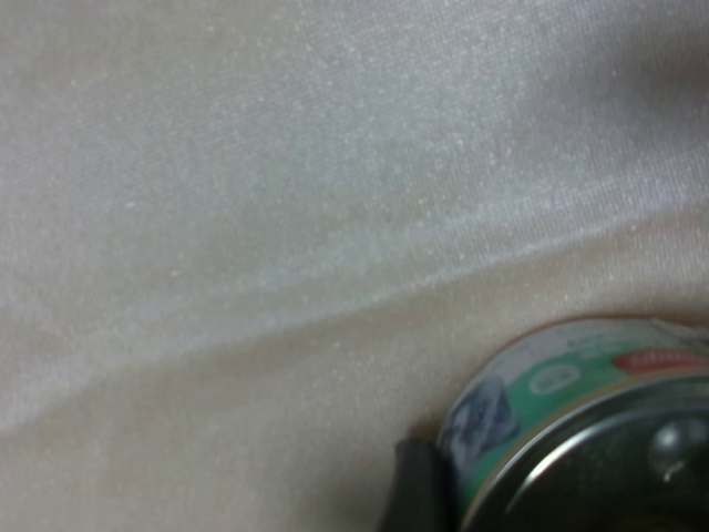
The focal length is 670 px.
* **can (x, y):** (565, 378)
* **the spot at pixel (21, 428) camera depth:** 5 in
* **depth to the spot at pixel (186, 59):** 5 in
